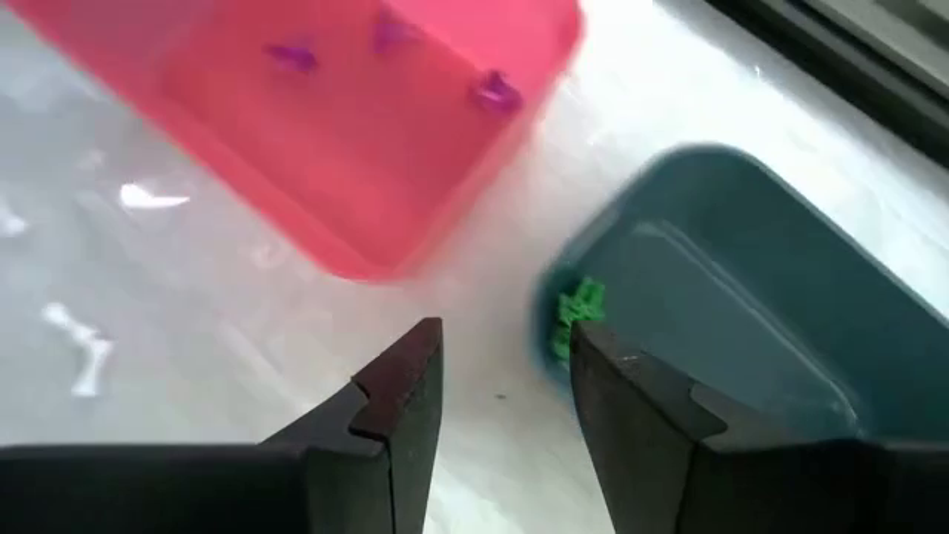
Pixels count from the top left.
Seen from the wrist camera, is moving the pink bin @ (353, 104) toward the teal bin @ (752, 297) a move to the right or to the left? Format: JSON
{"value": "right"}
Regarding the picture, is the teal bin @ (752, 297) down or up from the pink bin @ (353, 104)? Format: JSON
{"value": "down"}
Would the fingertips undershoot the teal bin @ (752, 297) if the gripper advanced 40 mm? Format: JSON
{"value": true}
